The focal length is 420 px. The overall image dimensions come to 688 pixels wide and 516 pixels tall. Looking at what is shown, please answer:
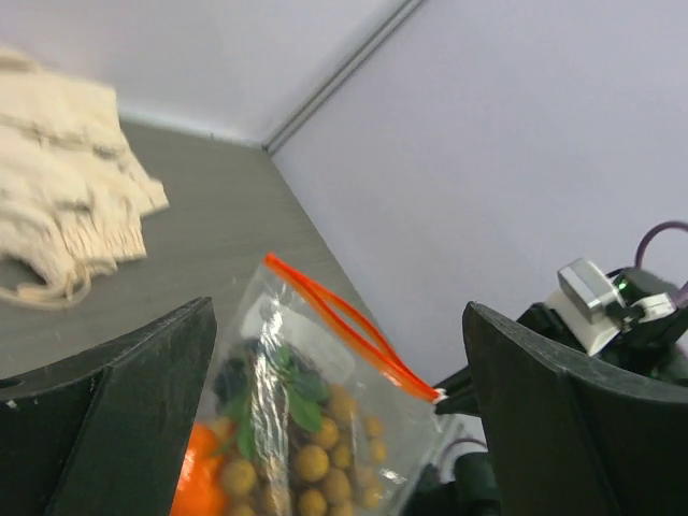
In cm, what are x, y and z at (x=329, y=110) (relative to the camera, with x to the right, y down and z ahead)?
(-3.4, -33.8, 95.3)

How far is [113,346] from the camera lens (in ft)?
0.32

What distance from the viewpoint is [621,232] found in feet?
2.43

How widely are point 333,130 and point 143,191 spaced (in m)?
0.50

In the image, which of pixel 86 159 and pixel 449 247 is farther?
pixel 449 247

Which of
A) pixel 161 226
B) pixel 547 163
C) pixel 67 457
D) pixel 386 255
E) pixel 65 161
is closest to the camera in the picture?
pixel 67 457

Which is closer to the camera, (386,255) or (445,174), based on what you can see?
(445,174)

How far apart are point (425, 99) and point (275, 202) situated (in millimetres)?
371

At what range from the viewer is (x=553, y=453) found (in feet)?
0.28

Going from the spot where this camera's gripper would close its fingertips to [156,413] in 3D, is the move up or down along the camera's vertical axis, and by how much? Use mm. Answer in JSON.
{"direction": "down", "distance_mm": 21}

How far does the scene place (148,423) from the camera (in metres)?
0.10

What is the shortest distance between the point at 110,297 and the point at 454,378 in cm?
36.6

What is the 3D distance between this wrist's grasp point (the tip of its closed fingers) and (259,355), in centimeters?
25.3

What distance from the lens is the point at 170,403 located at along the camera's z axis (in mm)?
110

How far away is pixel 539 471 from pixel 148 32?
69.2 cm

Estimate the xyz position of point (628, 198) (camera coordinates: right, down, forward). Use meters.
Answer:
(0.497, -0.107, 0.730)

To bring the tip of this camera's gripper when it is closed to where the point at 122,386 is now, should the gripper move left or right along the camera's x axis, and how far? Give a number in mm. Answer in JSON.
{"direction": "left", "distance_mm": 43}

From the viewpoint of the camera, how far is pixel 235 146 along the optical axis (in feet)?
2.88

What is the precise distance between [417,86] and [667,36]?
1.369 ft

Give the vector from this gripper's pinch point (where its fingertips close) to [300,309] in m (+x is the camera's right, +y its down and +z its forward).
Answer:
(-0.040, 0.030, 0.253)

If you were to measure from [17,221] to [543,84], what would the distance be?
0.82 meters

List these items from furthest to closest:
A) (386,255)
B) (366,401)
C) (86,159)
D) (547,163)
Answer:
(386,255) > (547,163) > (86,159) > (366,401)

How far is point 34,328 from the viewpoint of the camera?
0.38m

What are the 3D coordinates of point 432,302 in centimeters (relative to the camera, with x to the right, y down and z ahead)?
(18.8, 9.2, 90.0)

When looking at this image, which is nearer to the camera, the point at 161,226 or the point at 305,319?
the point at 305,319

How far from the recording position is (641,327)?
1.100ft

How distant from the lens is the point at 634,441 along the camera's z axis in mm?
62
